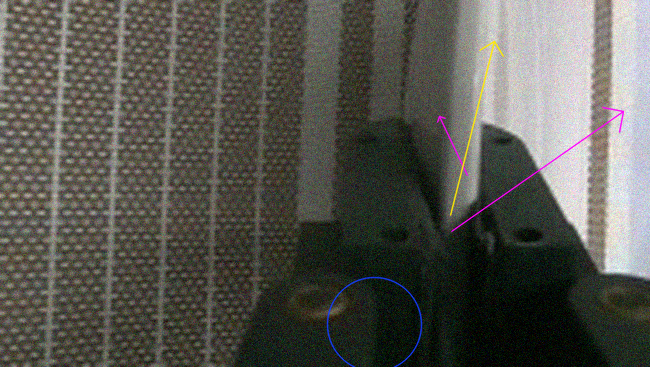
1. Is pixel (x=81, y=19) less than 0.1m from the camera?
No.
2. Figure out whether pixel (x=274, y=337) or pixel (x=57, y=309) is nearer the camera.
Pixel (x=274, y=337).
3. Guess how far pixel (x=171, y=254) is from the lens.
0.183m.
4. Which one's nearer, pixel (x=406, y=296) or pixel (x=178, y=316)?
Pixel (x=406, y=296).
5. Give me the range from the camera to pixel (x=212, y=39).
0.186m.
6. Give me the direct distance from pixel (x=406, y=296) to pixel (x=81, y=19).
0.119m.
